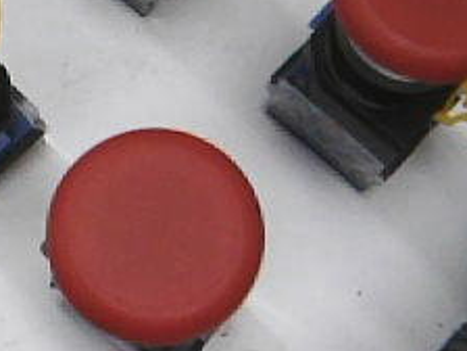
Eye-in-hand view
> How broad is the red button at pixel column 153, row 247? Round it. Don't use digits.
four centimetres
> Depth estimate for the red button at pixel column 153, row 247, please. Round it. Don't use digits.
eighteen centimetres
